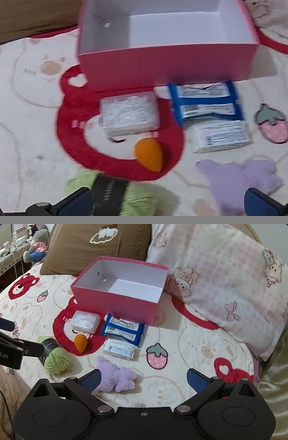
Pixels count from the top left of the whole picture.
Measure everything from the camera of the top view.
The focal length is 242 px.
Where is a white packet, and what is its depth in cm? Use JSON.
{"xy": [221, 137], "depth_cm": 36.9}
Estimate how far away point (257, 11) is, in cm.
45.9
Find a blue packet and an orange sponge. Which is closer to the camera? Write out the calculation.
Blue packet: at (205, 101), depth: about 39.1 cm
Orange sponge: at (150, 155), depth: about 34.7 cm
Depths: 34.7 < 39.1
Closer to the camera: orange sponge
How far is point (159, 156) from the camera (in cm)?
35.1
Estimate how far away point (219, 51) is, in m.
0.348
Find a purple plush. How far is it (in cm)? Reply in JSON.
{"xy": [237, 185], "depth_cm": 32.9}
